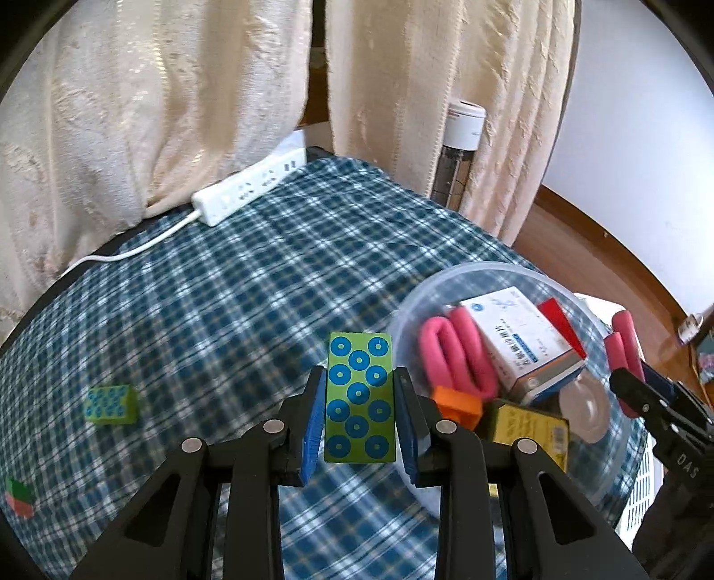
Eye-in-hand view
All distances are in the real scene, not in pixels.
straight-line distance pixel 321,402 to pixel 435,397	77 mm.
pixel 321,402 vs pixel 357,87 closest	Pixel 321,402.
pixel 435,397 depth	152 mm.
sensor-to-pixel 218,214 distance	305 mm.
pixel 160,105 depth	208 mm.
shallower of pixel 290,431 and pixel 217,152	Pixel 290,431.
